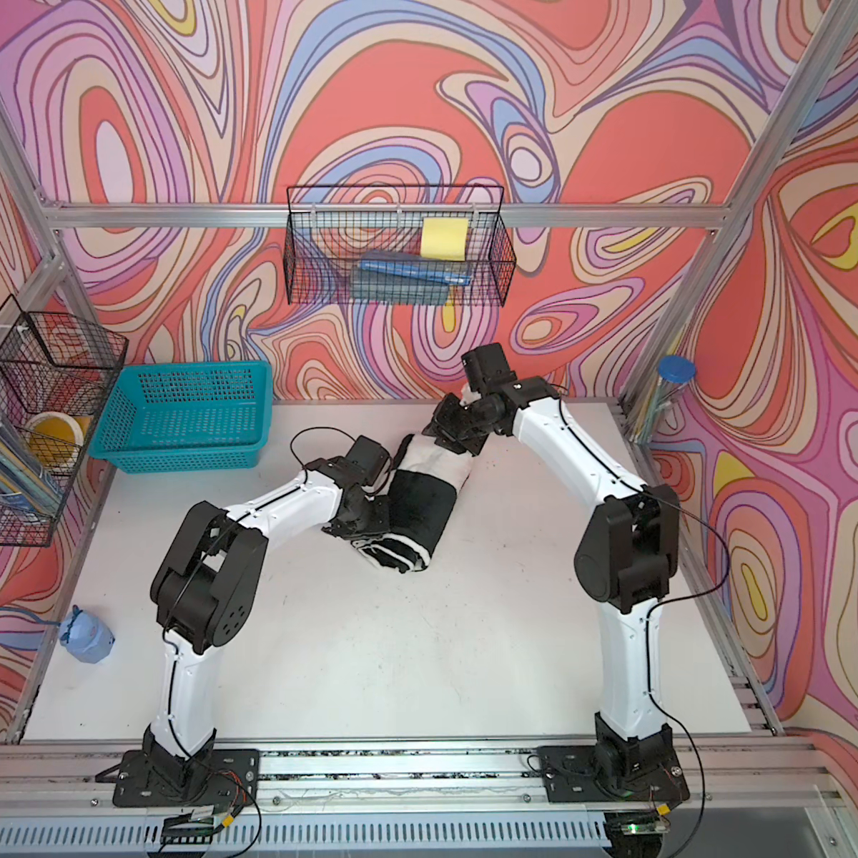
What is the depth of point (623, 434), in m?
1.18
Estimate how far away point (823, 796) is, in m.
0.74
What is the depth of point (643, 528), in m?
0.61
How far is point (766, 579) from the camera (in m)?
0.85
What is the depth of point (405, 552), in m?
0.91
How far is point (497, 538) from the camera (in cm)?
100.0
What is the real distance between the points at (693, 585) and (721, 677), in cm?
16.8
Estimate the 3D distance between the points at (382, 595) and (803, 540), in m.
0.65
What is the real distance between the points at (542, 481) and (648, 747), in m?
0.55
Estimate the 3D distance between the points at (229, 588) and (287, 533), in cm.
10.5
